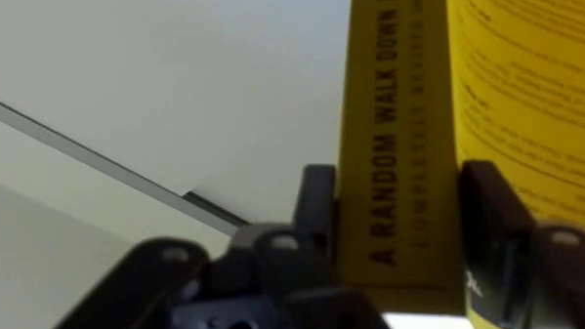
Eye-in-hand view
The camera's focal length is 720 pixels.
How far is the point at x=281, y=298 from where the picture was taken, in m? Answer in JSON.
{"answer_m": 0.110}

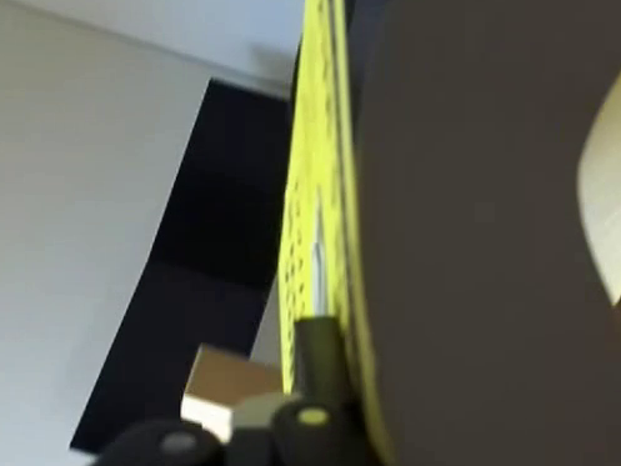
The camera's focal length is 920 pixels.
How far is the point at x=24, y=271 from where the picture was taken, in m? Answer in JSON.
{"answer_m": 2.522}

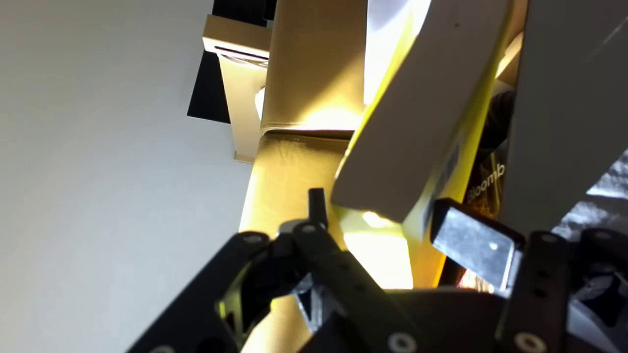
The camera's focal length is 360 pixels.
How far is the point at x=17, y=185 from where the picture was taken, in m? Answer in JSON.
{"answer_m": 2.078}

